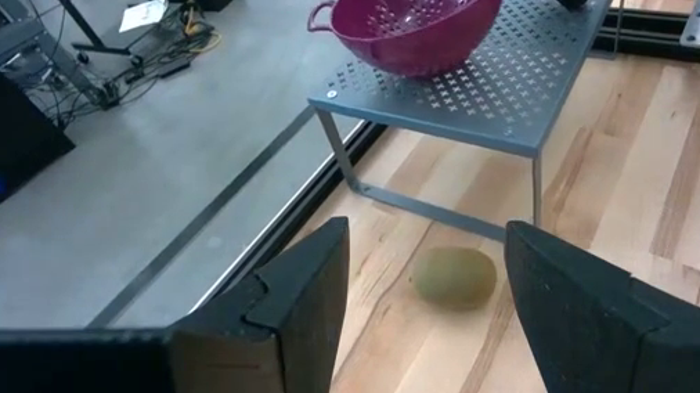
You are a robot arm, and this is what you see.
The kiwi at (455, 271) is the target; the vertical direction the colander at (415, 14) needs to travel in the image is down.
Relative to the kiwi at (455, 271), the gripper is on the left.
